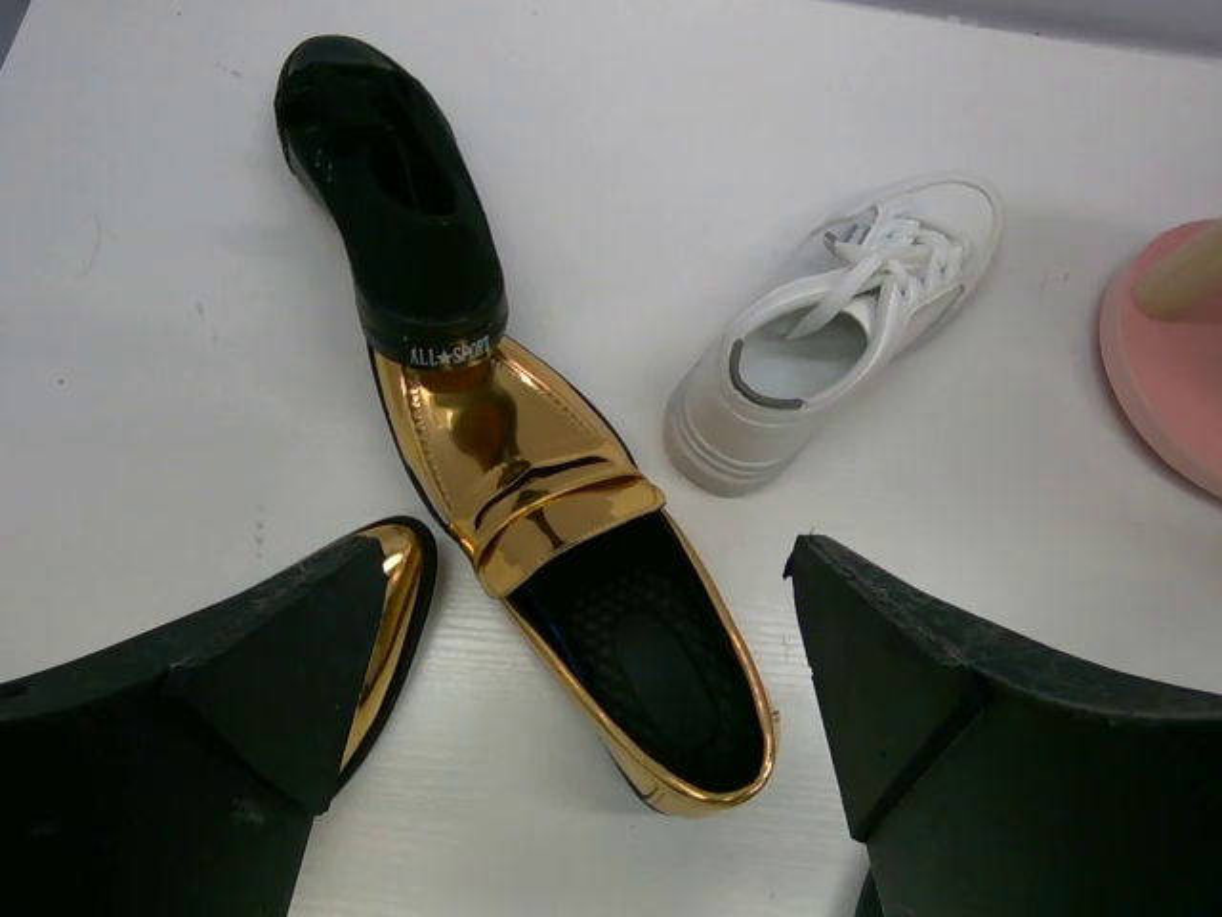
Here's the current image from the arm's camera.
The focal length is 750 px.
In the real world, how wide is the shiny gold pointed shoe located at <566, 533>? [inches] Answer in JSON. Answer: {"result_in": 3.4}
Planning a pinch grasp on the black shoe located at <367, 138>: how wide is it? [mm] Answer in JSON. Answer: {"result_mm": 60}
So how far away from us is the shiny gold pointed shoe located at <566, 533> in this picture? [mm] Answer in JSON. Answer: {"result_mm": 295}
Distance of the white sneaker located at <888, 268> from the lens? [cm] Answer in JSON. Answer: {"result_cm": 34.5}
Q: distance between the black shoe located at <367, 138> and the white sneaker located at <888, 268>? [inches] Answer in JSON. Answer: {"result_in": 9.5}
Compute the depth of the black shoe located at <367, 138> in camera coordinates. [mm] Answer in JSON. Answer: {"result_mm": 322}
